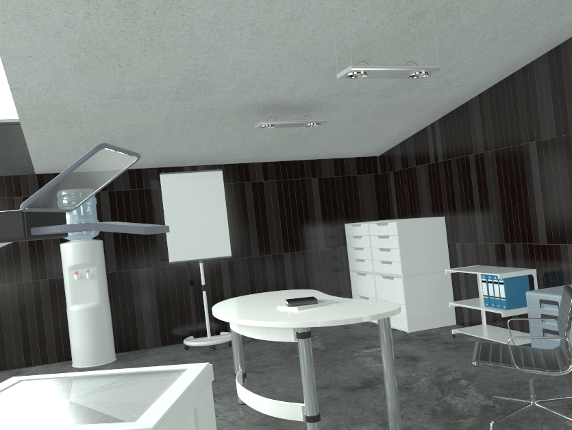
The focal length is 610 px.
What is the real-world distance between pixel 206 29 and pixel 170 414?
9.74ft

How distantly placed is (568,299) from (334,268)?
4.25m

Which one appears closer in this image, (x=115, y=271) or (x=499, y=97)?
(x=499, y=97)

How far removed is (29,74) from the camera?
4.05m

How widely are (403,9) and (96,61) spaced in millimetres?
2004

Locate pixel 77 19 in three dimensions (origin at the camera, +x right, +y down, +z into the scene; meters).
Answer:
(-1.17, -1.10, 3.45)

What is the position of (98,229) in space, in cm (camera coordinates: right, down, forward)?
(-40, 3, 131)

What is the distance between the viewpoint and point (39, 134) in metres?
5.22

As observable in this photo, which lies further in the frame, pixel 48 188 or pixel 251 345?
pixel 251 345

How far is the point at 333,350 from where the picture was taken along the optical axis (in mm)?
5817

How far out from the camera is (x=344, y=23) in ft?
12.9

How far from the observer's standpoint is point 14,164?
633 centimetres

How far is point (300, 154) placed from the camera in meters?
7.11

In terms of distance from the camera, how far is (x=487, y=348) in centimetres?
363

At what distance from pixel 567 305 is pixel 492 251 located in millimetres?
2511

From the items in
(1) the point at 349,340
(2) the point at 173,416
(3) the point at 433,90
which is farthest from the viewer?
(1) the point at 349,340

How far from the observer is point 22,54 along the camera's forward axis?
12.3ft

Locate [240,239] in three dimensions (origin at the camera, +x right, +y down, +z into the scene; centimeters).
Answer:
(-52, 29, 708)

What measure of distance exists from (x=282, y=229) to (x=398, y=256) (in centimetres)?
156

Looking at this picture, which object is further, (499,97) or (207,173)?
(207,173)

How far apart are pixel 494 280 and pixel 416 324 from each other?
1.27 metres

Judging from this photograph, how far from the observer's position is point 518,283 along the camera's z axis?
5198mm

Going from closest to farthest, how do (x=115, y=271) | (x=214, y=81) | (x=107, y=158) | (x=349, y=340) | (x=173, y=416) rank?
(x=173, y=416)
(x=107, y=158)
(x=214, y=81)
(x=349, y=340)
(x=115, y=271)
